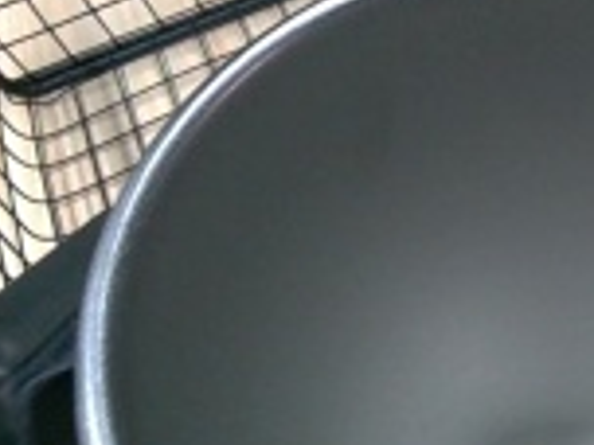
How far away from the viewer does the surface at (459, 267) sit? The z-distance from the camera to the surface at (459, 267) is 10.3 cm.
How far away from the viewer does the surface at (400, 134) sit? The z-distance from the camera to the surface at (400, 134) is 9.1 cm.
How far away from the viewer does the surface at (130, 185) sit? The z-distance from the camera to the surface at (130, 185) is 7.3 cm.
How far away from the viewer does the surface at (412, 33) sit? The z-distance from the camera to the surface at (412, 33) is 8.4 cm.
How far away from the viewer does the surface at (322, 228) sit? The z-distance from the camera to the surface at (322, 228) is 9.1 cm.
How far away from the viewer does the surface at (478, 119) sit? The z-distance from the camera to the surface at (478, 119) is 9.2 cm.
